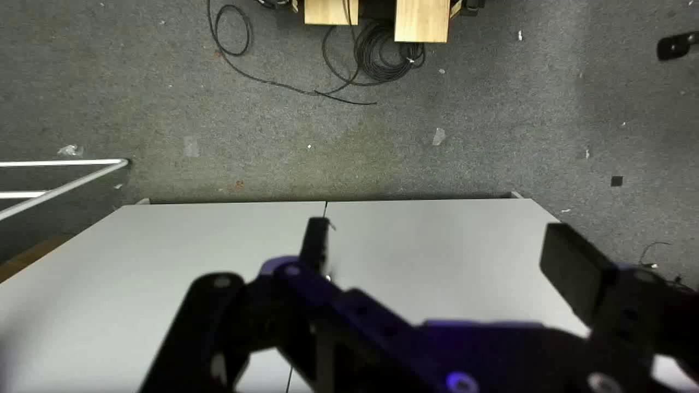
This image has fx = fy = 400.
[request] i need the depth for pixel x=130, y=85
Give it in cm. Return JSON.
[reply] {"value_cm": 129.5}
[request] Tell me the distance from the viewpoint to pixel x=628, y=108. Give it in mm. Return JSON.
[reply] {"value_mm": 1337}
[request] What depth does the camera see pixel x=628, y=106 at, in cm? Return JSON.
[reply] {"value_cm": 133.6}
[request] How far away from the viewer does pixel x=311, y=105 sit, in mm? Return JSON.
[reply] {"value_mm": 1319}
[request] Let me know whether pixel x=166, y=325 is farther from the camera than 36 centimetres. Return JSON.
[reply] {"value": true}
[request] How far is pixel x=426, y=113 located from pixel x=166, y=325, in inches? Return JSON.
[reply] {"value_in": 39.7}
